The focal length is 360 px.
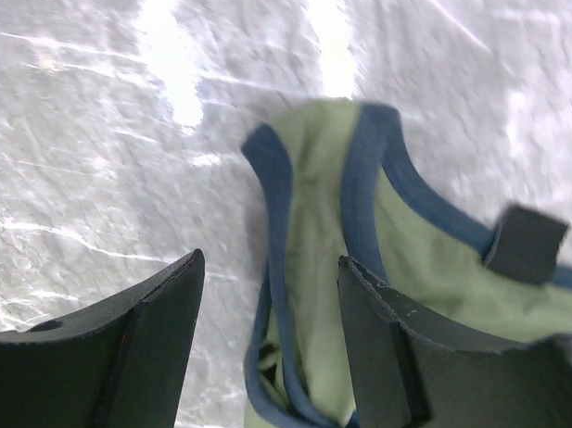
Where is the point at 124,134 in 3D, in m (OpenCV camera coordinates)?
(-0.080, -0.039, 0.179)

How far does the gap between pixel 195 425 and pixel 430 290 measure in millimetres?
191

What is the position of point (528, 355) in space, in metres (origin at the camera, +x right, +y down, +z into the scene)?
(0.027, 0.016, 0.040)

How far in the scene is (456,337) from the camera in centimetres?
7.0

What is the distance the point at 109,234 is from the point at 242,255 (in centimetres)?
7.4

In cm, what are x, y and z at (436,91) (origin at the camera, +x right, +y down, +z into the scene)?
(7.1, -5.8, 17.1)

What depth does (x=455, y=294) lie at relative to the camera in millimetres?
201

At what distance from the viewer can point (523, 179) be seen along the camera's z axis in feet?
0.611

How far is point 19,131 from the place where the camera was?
0.585 ft

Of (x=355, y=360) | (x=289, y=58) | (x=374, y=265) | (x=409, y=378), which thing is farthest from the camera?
(x=374, y=265)

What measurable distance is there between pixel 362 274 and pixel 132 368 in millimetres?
73

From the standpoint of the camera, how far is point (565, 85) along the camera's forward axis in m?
0.169

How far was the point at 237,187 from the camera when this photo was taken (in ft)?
0.620

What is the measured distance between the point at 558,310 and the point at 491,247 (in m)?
0.060

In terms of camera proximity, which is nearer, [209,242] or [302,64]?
[302,64]

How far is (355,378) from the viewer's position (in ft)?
0.380

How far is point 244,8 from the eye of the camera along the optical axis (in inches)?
6.22

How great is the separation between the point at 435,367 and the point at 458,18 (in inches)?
6.28

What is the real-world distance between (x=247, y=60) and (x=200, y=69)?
22 millimetres

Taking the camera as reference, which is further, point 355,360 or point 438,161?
point 438,161

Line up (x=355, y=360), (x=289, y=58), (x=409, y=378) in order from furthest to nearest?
(x=289, y=58)
(x=355, y=360)
(x=409, y=378)

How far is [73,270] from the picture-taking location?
20.9 centimetres

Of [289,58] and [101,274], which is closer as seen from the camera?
[289,58]
